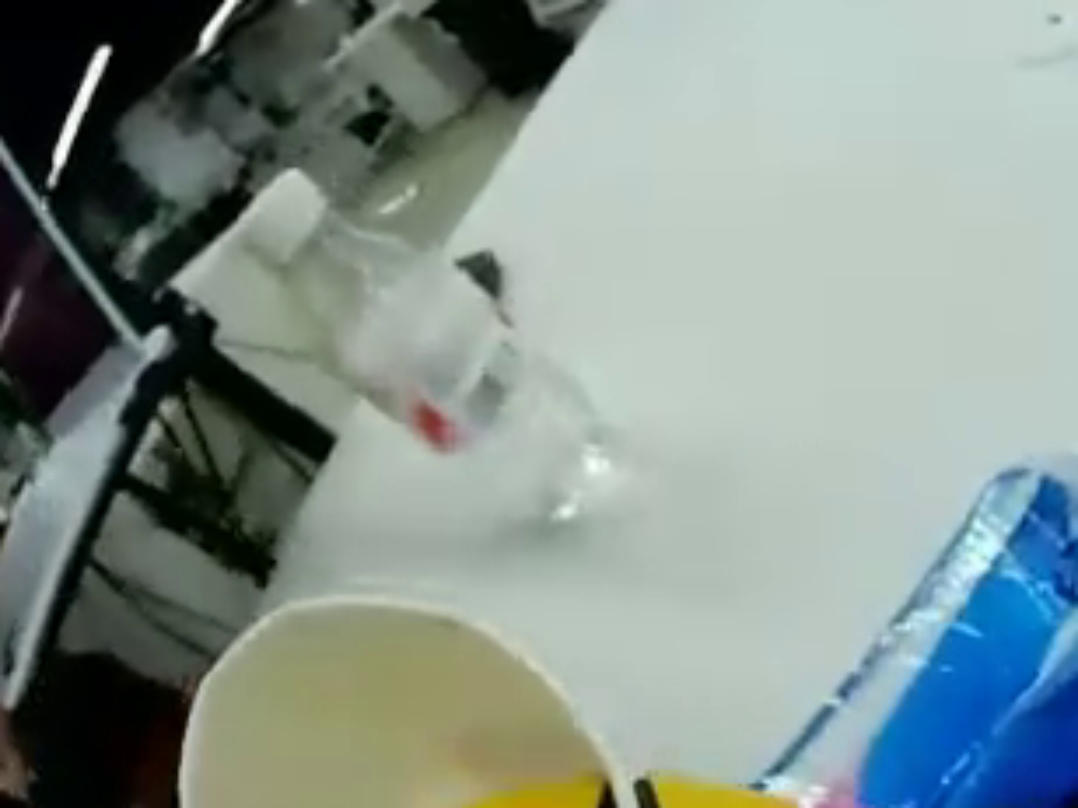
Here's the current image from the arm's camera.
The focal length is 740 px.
Relative to the camera, the paper cup sits at a depth of 110 millimetres.
The estimated width of the bottle is 55 millimetres.
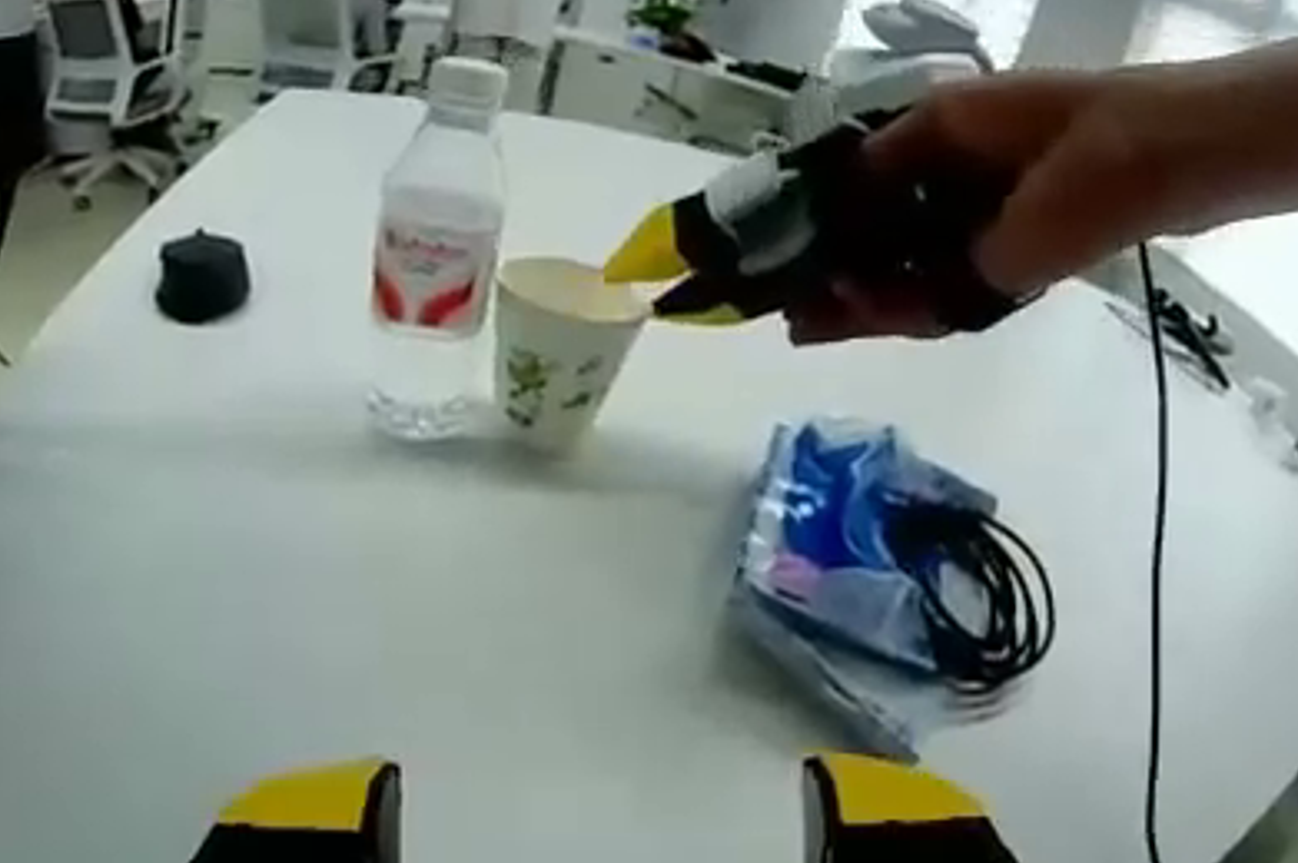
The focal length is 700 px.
Relative to the camera, the paper cup sits at a depth of 304 millimetres.
The estimated width of the paper cup is 60 millimetres.
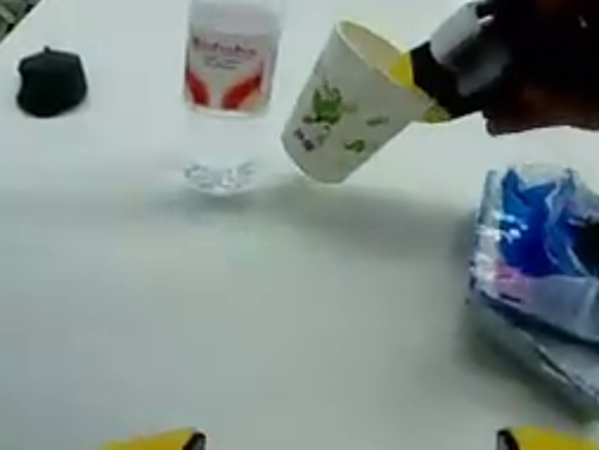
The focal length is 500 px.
Relative to the camera, the paper cup sits at a depth of 280 millimetres.
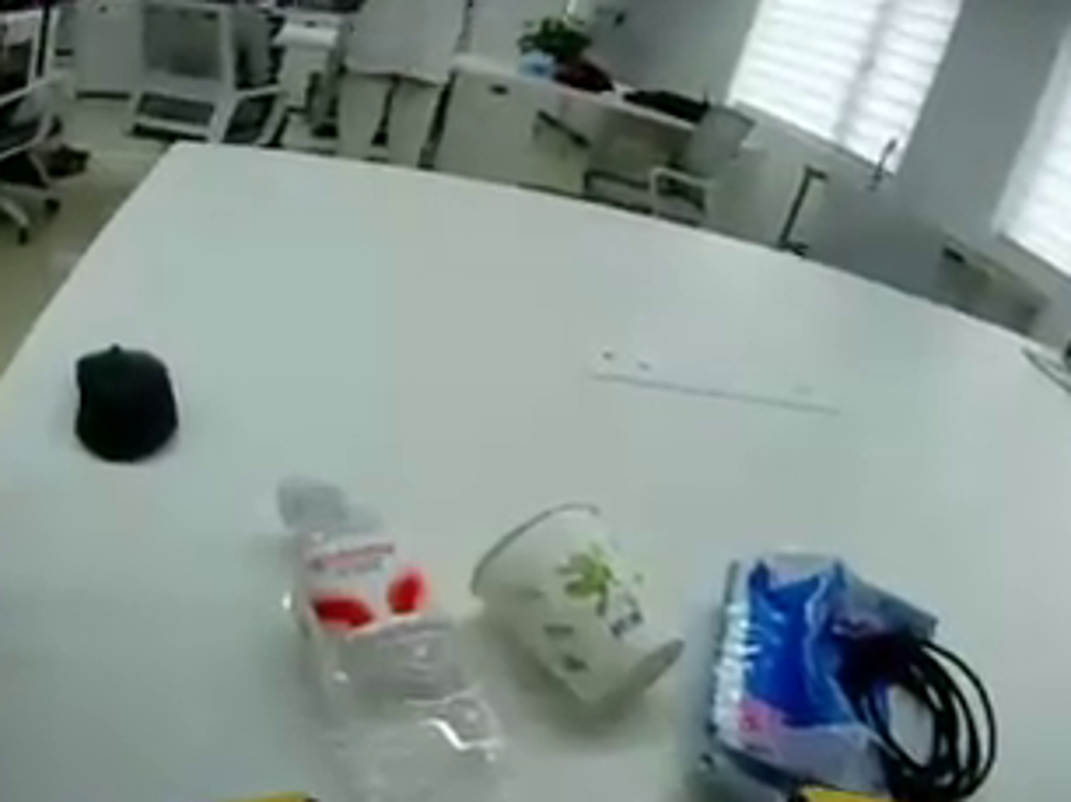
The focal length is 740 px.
Relative to the camera, the white paper cup located at 554,579 sits at a depth of 316 millimetres.
